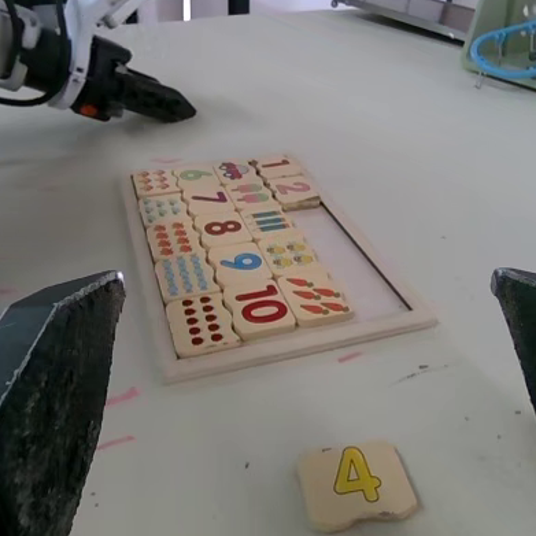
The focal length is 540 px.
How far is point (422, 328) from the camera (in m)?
0.251
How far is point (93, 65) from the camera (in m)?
0.415
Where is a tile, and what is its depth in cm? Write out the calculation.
Position in the image: (354, 483)
Edge pixels: (303, 495), (406, 475)
Size in the image = √((406 − 303)² + (495 − 475)²) = 105 px
Real size ≈ 3.6 cm
Depth = focal length × real size / size in the image = 540 × 3.6 / 105 = 18.5 cm
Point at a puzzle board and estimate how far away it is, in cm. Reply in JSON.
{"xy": [259, 273], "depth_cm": 27.6}
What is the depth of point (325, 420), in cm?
20.7
